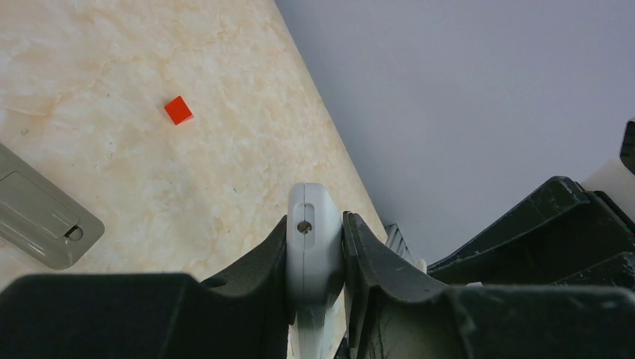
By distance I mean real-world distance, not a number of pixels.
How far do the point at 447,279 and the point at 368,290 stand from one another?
5.91 inches

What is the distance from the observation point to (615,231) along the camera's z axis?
165 mm

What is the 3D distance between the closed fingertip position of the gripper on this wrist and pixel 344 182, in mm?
564

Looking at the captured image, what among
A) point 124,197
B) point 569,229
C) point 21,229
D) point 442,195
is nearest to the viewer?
point 569,229

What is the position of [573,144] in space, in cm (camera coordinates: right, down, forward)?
(49.9, -6.9, 63.5)

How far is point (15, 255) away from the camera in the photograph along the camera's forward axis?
0.793ft

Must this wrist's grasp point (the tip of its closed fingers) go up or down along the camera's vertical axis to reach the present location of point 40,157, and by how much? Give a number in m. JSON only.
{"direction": "up", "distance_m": 0.038}

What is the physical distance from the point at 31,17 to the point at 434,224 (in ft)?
2.650

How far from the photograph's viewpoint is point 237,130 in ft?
1.584

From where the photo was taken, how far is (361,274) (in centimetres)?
8.8

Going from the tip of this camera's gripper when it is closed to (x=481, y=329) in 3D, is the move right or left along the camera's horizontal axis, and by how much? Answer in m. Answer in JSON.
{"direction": "right", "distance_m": 0.017}

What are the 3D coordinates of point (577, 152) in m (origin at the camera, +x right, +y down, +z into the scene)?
(0.509, -0.055, 0.638)

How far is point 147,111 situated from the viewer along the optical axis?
369 millimetres

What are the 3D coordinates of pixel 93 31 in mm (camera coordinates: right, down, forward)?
(-247, -161, 346)

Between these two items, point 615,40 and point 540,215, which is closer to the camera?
point 540,215

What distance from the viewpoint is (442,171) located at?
29.97 inches

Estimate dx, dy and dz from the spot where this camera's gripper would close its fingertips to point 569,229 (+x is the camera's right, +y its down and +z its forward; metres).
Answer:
(0.143, 0.010, 0.036)

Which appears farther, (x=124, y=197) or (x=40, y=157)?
(x=124, y=197)

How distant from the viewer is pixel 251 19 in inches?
23.98

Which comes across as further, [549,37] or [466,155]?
[466,155]

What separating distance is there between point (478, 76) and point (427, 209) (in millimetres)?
332

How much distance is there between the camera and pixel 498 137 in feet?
2.253

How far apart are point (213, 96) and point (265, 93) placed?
125 millimetres

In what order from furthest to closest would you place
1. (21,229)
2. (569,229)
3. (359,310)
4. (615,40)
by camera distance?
(615,40)
(21,229)
(569,229)
(359,310)

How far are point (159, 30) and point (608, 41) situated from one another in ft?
2.389

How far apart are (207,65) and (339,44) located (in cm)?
37.1

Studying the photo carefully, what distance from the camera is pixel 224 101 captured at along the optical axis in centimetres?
48.0
